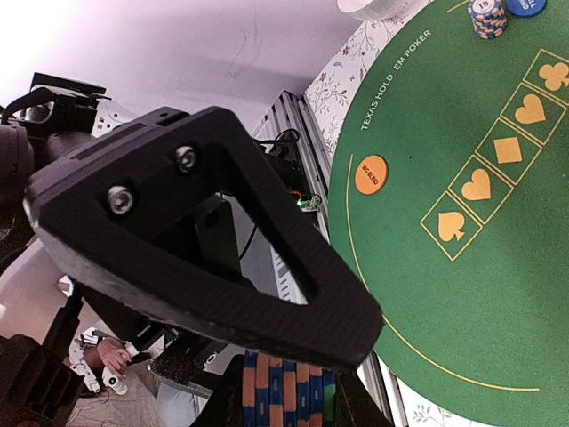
Taking 3.8 inches as the threshold, is the spot at pixel <155, 231> beyond it from the camera? Return a boolean.
False

Taking 20 inches as the threshold, is the spot at pixel <484, 52> beyond it from the camera? Return a boolean.
False

Taking 2 inches as the threshold, is the spot at pixel <285, 189> beyond it from the camera? Return a boolean.
True

Taking 50 inches as the threshold, is the spot at pixel <268, 245> beyond it from the camera? Return a boolean.
False

Taking 5 inches as the threshold, is the spot at pixel <486, 141> beyond it from the camera? Return a boolean.
True

Taking 6 inches as the threshold, is the spot at pixel <449, 357> beyond it from the camera? Return a boolean.
True

How far away from the viewer does the spot at pixel <361, 256> sit? Round it.
13 inches

